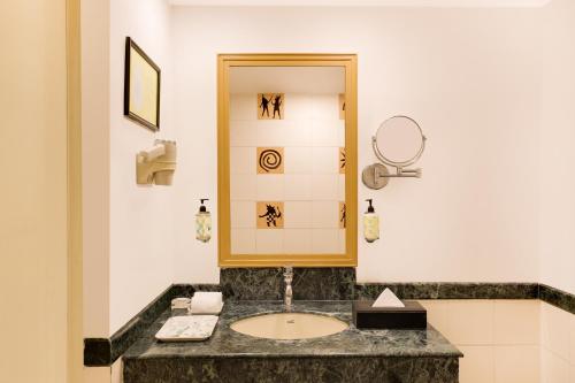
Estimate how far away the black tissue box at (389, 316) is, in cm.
177.0
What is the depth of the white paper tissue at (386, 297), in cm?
183.7
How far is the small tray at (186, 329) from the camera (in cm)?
168.0
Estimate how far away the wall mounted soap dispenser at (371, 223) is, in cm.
205.9
